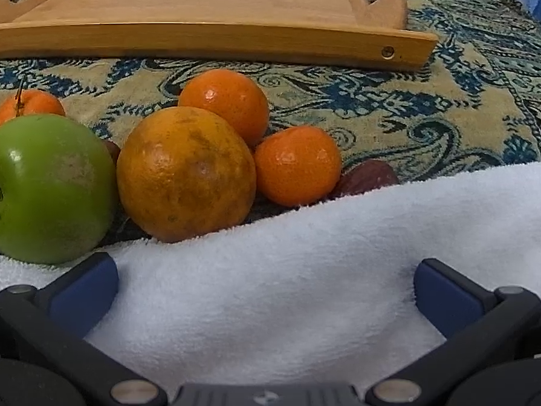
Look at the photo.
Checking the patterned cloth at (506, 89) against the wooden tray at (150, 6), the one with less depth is the patterned cloth.
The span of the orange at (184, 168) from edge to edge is five centimetres.
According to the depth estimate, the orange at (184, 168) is fifteen centimetres from the camera.
